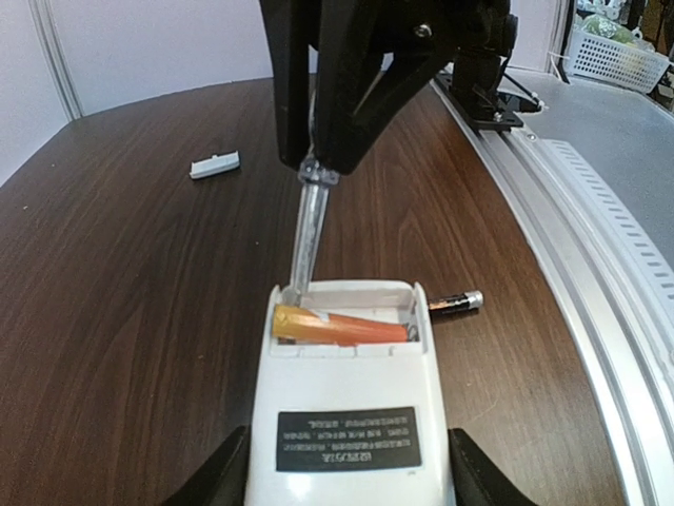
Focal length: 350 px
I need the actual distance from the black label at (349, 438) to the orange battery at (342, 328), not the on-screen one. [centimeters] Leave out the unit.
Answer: 3.6
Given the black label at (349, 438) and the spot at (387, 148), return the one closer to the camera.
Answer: black label at (349, 438)
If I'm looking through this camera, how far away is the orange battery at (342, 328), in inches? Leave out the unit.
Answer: 4.3
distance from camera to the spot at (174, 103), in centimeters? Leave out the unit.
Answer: 49.7
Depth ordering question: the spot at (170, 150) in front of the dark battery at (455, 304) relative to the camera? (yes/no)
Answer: No
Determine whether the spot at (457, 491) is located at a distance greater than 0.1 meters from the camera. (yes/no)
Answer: No
